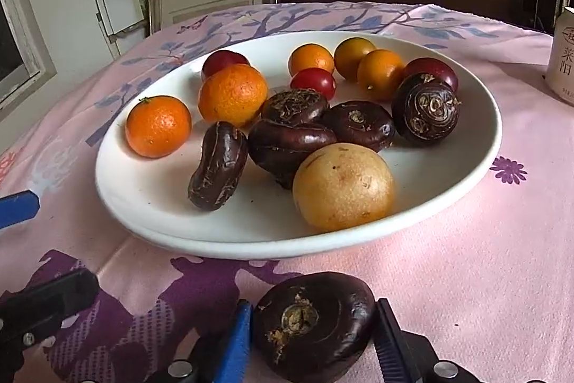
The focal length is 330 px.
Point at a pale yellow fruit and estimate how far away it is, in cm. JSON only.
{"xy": [343, 188], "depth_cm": 12.3}
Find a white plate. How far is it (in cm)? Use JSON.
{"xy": [260, 224], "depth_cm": 15.5}
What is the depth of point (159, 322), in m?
0.135
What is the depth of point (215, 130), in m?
0.139
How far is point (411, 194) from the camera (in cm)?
15.3
